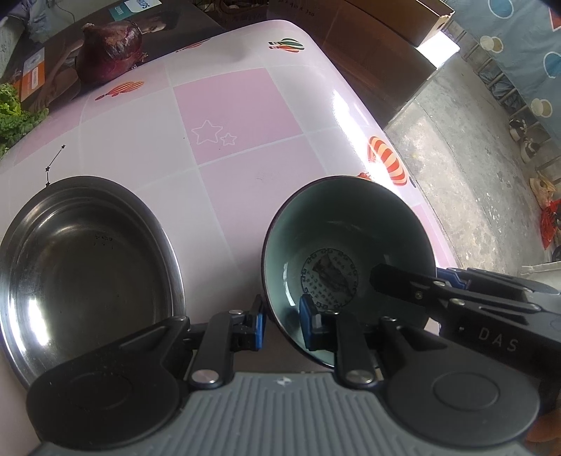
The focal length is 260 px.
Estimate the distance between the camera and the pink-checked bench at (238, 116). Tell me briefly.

219 millimeters, roughly.

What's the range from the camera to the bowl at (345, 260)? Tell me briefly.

Maybe 184 millimeters.

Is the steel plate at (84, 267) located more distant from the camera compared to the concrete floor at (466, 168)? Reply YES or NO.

NO

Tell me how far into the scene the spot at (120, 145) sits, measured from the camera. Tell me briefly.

Around 190 millimeters.

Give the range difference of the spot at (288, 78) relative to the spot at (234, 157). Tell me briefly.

About 34 millimeters further away.

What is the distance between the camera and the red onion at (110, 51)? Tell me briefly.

204 millimeters.

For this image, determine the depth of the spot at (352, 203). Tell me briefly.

Maybe 168 millimeters.

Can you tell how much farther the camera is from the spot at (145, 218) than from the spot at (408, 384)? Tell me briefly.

Looks like 87 millimeters.

